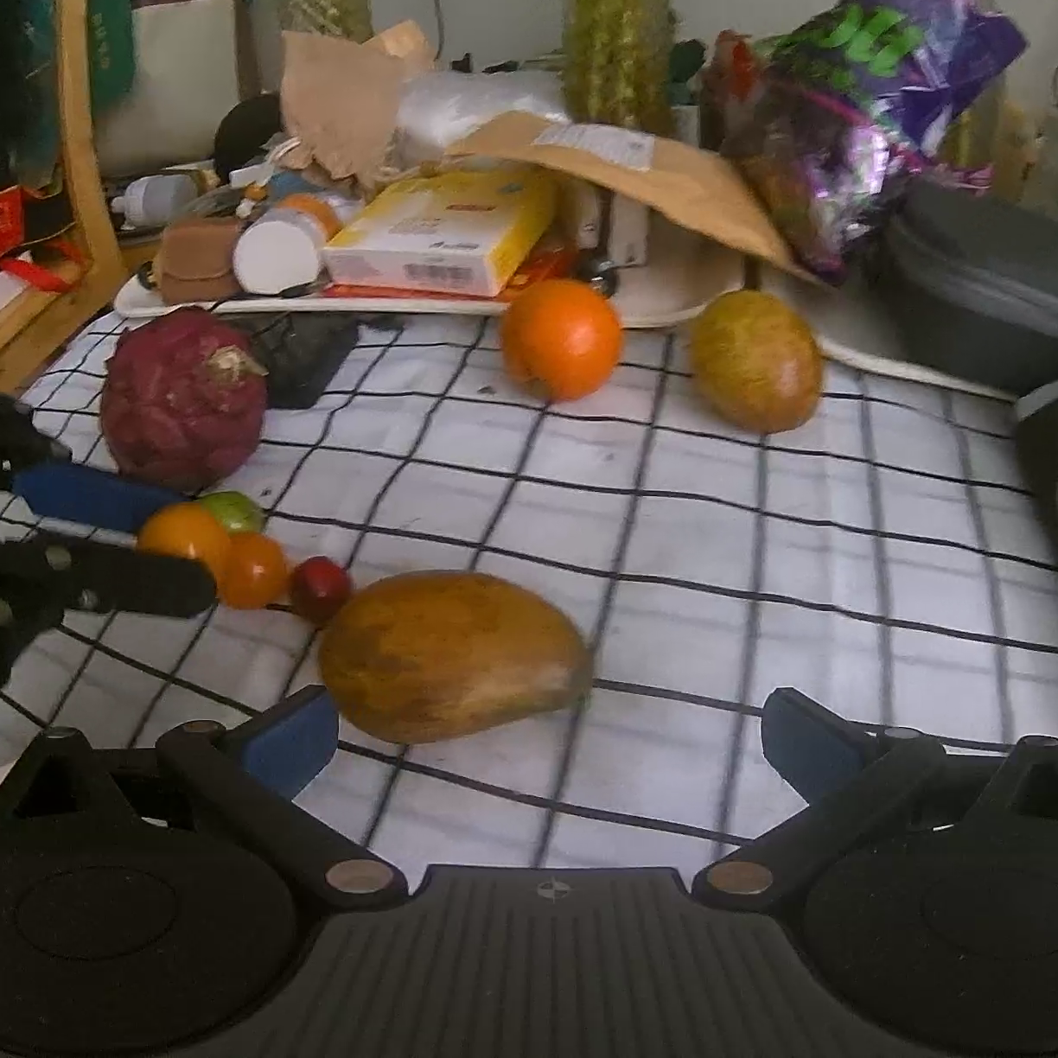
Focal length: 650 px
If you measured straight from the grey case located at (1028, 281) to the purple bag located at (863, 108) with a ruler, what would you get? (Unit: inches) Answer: roughly 4.8 in
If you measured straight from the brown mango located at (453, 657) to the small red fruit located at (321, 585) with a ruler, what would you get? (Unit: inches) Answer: roughly 2.6 in
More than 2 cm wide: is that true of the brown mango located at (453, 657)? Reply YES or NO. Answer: YES
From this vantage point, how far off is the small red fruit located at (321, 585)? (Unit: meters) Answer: roughly 0.204 m
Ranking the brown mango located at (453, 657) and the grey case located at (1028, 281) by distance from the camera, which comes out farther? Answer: the grey case
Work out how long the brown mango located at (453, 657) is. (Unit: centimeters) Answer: roughly 7.3 cm
